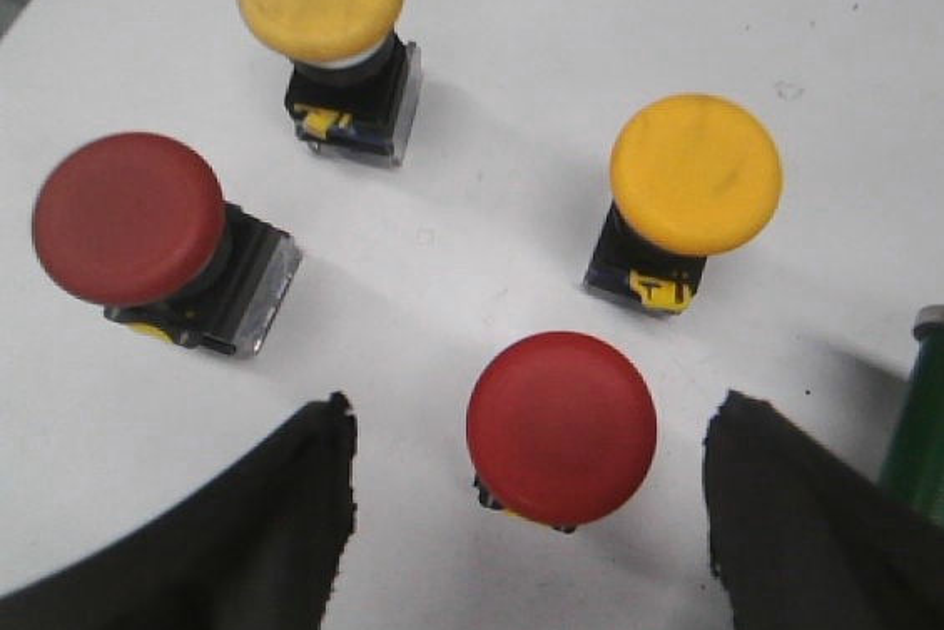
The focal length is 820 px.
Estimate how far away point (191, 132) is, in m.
0.255
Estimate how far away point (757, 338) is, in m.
0.247
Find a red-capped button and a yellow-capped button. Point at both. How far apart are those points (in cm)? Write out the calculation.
Red-capped button: at (562, 418), depth ≈ 16.3 cm
Yellow-capped button: at (695, 176), depth ≈ 18.0 cm
Gap in the image plane ≈ 5.8 cm
Depth gap = 18.0 − 16.3 = 1.7 cm
Total distance = √(gap in the image plane² + depth gap²) = √(5.8² + 1.7²) = 6.0 cm
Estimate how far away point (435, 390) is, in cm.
23.8
